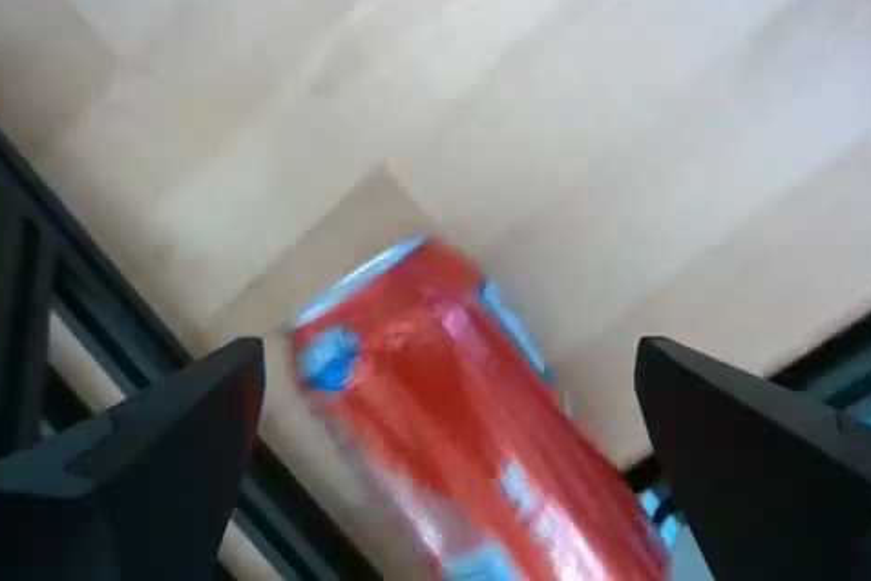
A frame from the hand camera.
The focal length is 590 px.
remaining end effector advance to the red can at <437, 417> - 4.2 centimeters
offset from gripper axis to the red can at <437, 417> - 0.3 centimeters right, 4.2 centimeters down
